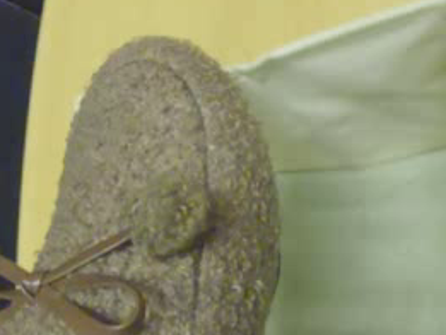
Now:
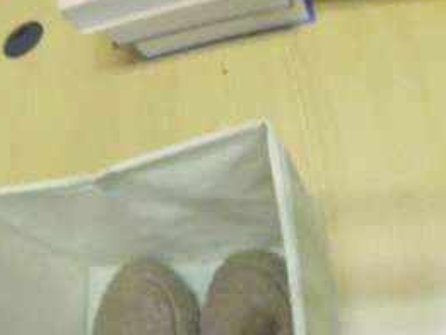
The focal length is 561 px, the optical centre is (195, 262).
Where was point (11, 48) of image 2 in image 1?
out of view
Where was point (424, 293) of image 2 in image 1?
out of view
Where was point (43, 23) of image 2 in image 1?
out of view
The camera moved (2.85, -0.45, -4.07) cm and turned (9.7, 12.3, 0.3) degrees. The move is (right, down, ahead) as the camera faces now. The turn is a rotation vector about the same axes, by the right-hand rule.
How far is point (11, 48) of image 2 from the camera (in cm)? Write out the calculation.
Same point in image 1: out of view, so can't triangulate
Depth by eye ≈ 60.2 cm
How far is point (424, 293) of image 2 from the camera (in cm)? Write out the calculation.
Same point in image 1: out of view, so can't triangulate
Depth by eye ≈ 36.0 cm
